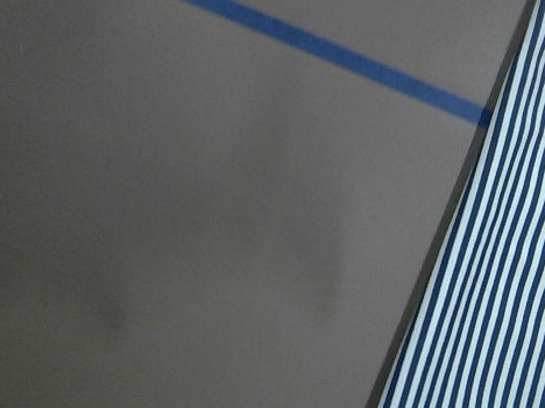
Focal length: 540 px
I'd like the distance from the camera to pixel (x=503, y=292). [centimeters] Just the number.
24.2
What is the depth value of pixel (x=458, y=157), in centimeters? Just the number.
25.1
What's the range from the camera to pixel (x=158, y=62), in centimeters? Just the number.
24.9
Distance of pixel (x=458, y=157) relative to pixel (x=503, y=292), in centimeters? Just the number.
6.6
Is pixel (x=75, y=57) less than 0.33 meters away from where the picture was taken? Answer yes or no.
yes
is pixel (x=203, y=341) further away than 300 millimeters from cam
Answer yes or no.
no
